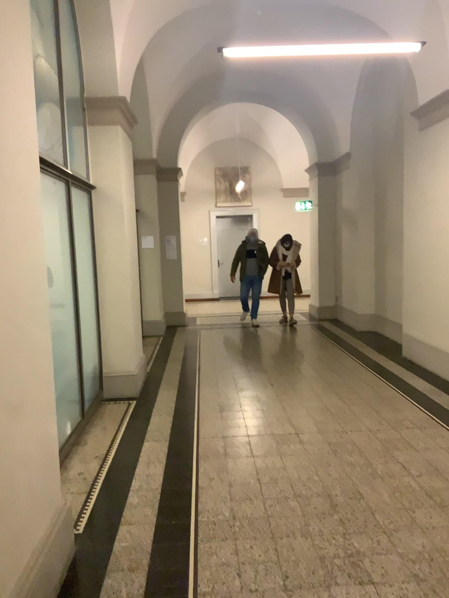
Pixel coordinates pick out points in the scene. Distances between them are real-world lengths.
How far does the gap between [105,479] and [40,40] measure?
3135 millimetres

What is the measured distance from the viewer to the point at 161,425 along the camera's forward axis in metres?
4.30

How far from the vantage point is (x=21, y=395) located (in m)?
2.01

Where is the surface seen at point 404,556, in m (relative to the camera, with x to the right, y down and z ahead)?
(0.89, 1.30, 2.45)

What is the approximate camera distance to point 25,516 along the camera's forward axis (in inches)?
78.6

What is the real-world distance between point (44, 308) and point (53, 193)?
1.91m

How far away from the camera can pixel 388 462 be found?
346cm

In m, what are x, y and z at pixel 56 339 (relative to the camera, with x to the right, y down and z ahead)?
(-1.29, 0.36, 3.84)

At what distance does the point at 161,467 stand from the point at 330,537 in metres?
1.33

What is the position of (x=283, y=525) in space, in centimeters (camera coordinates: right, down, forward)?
(33, 129, 276)

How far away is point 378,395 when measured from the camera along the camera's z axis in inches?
191

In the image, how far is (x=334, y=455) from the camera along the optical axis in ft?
11.8

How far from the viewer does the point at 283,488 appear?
3166 millimetres

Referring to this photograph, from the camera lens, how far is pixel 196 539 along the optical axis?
266cm

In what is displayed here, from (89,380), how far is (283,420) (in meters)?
1.92

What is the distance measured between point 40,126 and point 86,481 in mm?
2606

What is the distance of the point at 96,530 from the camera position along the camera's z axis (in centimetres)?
275
